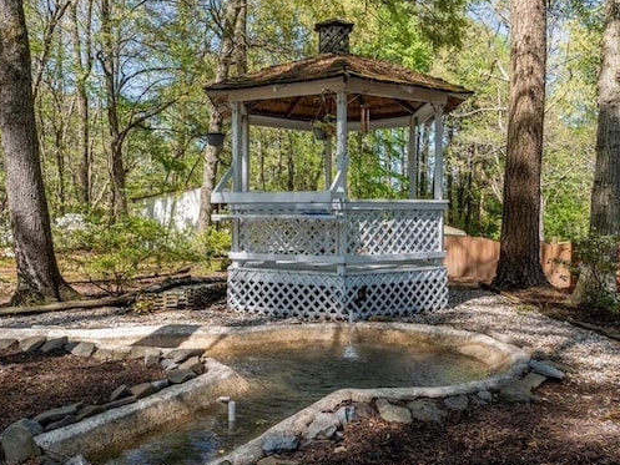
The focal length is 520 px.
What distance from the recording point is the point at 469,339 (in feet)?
17.6

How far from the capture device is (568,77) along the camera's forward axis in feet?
58.2

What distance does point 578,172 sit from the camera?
67.7ft

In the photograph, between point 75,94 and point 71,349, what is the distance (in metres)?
19.7

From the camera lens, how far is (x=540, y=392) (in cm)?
374

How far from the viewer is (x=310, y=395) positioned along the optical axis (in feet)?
13.2

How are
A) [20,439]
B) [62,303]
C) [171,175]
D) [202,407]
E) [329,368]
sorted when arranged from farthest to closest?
[171,175] > [62,303] > [329,368] > [202,407] > [20,439]

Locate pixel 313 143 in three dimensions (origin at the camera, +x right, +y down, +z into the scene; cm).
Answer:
(17, -388, 2268)

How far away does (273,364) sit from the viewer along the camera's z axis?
16.2ft

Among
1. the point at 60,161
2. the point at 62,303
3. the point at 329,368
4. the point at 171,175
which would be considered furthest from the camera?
the point at 171,175

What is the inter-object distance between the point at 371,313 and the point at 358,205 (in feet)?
4.79

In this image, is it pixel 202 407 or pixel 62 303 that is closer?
pixel 202 407

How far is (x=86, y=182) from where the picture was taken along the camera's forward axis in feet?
64.2

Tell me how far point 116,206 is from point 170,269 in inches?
282

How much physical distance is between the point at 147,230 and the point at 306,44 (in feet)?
33.9

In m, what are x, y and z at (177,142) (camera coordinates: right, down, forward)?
(-6.47, -4.41, 25.52)

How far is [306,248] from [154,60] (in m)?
16.1

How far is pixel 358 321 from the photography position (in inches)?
263

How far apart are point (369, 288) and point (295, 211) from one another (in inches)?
56.8

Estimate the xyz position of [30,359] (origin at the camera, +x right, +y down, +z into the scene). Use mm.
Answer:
(-2319, 1057, 4360)

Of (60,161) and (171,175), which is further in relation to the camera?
(171,175)

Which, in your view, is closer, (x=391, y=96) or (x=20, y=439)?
(x=20, y=439)

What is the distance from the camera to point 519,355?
4.43 meters
